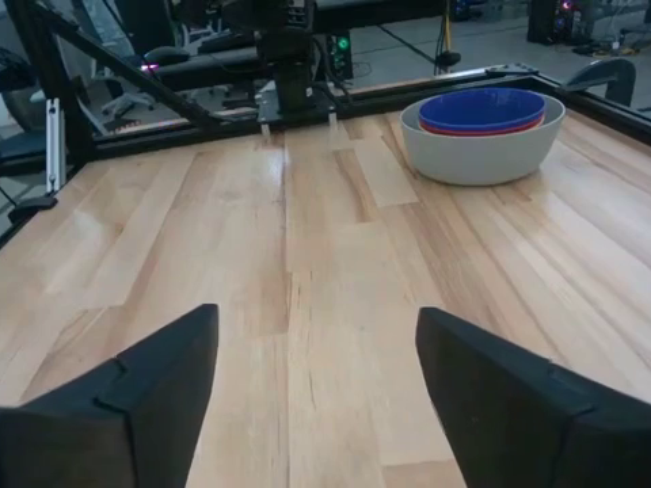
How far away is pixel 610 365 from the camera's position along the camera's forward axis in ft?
0.869

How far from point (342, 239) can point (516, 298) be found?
15.2cm

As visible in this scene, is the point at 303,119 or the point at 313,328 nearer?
the point at 313,328

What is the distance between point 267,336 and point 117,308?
0.459 ft

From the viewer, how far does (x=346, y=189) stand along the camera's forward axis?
49.2 cm

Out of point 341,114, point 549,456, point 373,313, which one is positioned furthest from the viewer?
point 341,114

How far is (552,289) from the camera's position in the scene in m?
0.323

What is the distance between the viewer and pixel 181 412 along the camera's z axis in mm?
76

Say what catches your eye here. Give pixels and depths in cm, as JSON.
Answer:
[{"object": "dark blue bowl", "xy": [482, 110], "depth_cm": 51.4}, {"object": "grey bowl", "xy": [482, 149], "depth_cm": 43.0}]

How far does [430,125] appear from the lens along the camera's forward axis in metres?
0.468

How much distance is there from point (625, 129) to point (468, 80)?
11.23 inches

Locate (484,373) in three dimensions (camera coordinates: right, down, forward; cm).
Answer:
(2.8, 2.3, 8.0)

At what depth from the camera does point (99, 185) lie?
59.7cm

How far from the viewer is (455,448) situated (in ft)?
0.299

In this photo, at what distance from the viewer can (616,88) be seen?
24.53 inches

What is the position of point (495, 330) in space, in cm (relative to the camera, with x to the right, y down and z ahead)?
(10.9, 5.6, 29.5)

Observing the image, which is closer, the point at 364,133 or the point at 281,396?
the point at 281,396

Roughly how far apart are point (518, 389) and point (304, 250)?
330 millimetres
